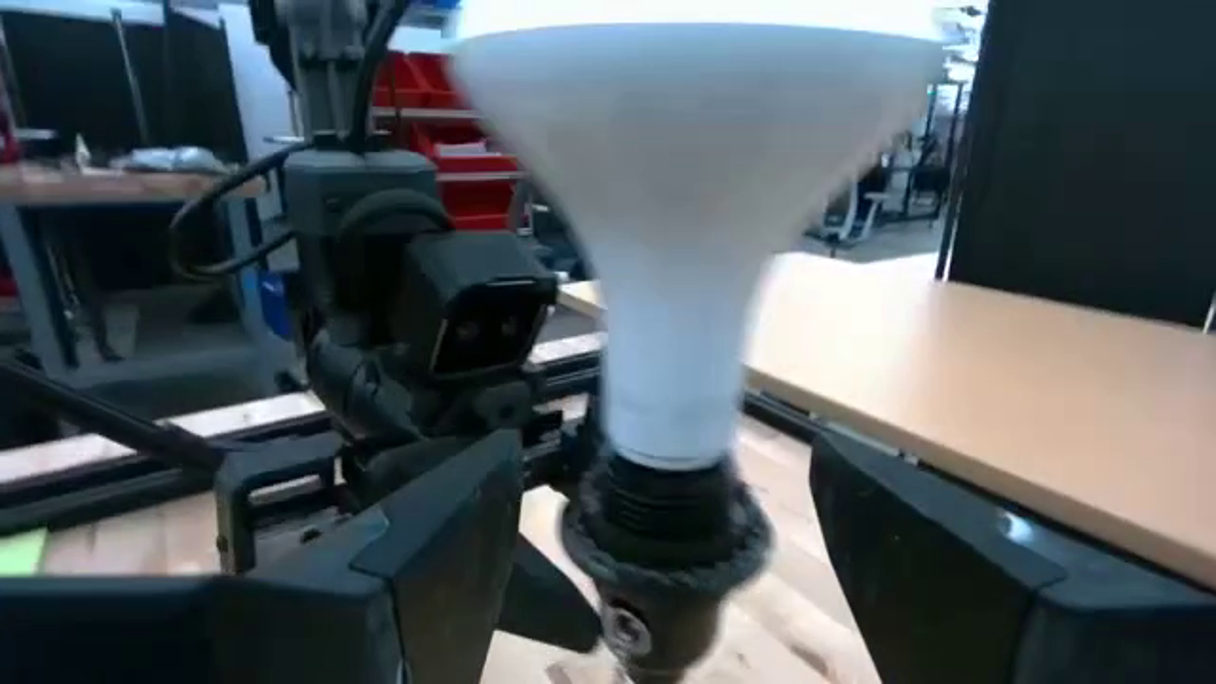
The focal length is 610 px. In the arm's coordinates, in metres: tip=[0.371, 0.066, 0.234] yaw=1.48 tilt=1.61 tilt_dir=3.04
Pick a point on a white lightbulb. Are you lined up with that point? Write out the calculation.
White lightbulb: pixel (757, 84)
Going straight down, the gripper lands at: (669, 448)
Gap right in the picture ≈ 0.016 m
Gap up in the picture ≈ 0.002 m
Picture right, in the arm's axes = (cos(yaw), sin(yaw)) = (cos(1.48), sin(1.48)) = (0.091, 0.996)
Picture up, in the arm's axes = (-sin(yaw), cos(yaw)) = (-0.996, 0.091)
Move = gap right · picture right + gap up · picture up = 0.016 · (0.091, 0.996) + 0.002 · (-0.996, 0.091) = (-0.001, 0.016) m
Goal = tip + move = (0.371, 0.066) + (-0.001, 0.016) = (0.370, 0.082) m
Length of the move = √((-0.001)² + 0.016²) = 0.016 m
Lined up (within 0.02 m)? 0.016 < 0.02, so yes
